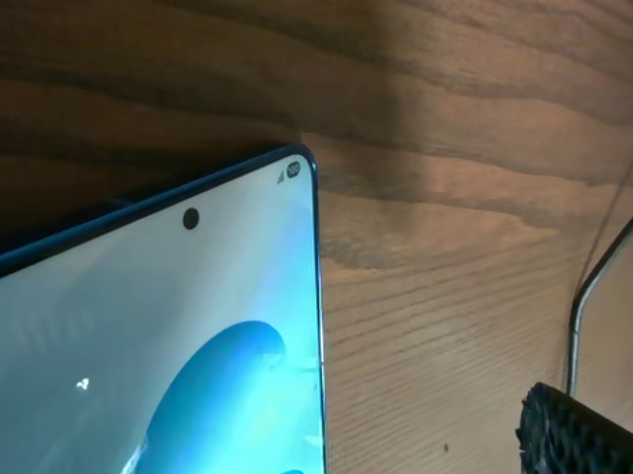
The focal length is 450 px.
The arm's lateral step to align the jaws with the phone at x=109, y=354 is 4 cm left.
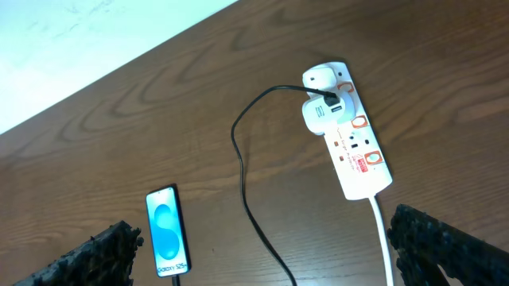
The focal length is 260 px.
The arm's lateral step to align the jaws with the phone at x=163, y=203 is 17 cm left.
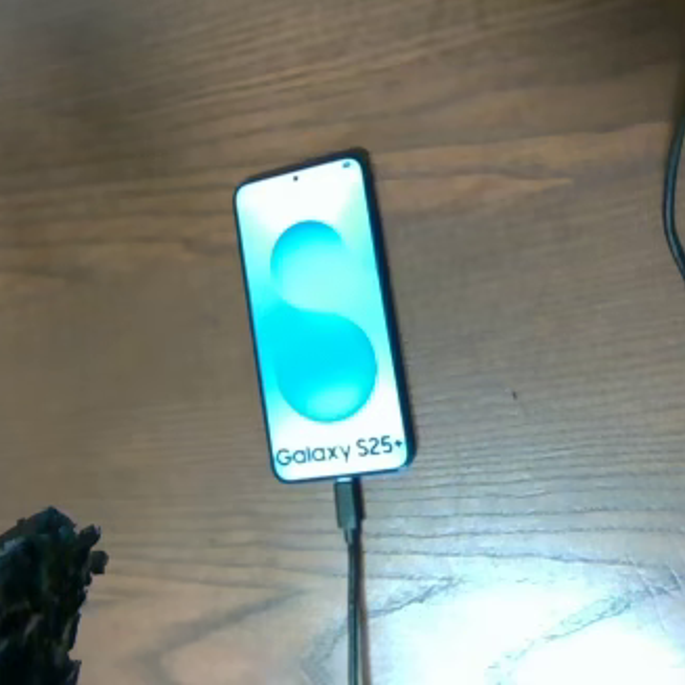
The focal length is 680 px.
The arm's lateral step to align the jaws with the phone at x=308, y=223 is 4 cm left.
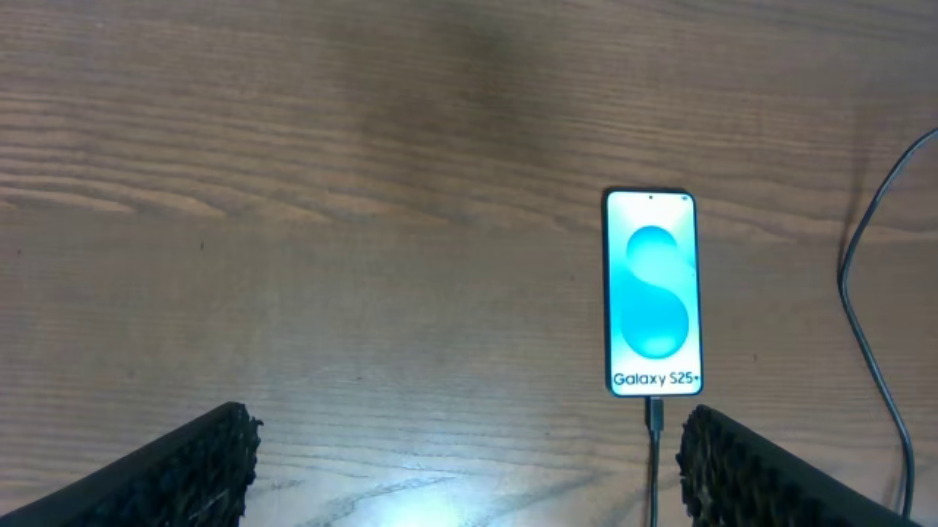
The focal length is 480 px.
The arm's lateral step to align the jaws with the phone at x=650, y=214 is 14 cm right.
